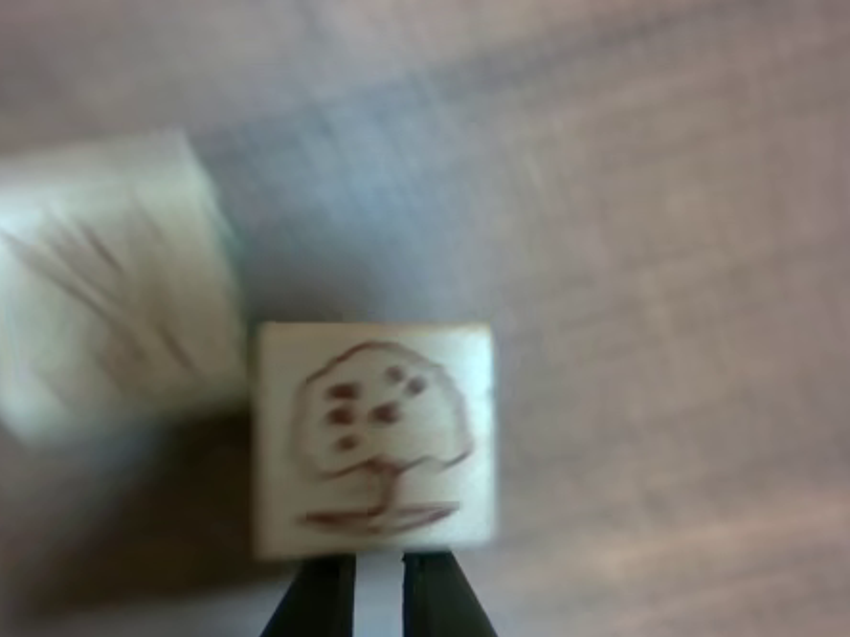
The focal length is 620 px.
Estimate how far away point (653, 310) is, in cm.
11.6
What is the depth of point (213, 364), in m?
0.105
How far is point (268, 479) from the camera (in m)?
0.078
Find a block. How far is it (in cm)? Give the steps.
Location: (374, 479)
Endpoints: (257, 440), (492, 440)
Size in pixels = 492 - 257 = 235 px
Physical size: about 3.0 cm
Distance from the camera = focal length * physical size / size in pixels = 620 * 3.0 / 235 = 7.9 cm
